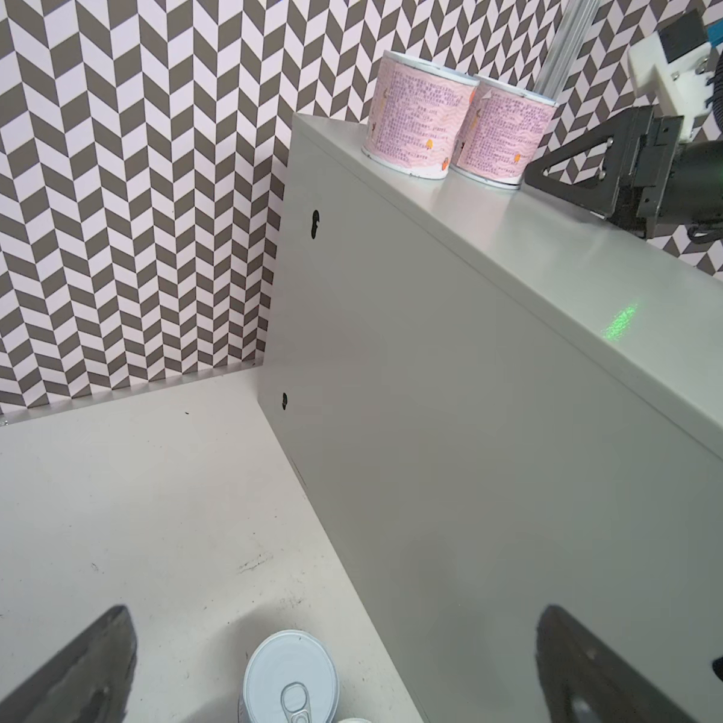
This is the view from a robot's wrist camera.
the pink can at 422,96 real width: 6.7 cm
the can lid at 290,658 ↔ the pink can at 422,96 distance: 41.0 cm
